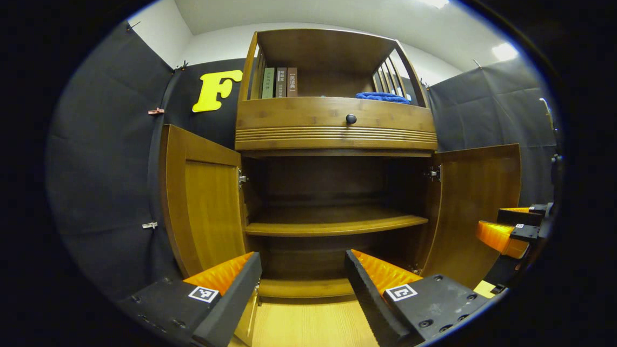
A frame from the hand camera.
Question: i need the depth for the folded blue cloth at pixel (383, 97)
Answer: 50.6 centimeters

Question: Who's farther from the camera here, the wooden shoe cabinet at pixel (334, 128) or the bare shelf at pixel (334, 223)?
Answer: the bare shelf

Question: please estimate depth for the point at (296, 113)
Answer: 41.1 centimeters

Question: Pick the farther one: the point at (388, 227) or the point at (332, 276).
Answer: the point at (332, 276)

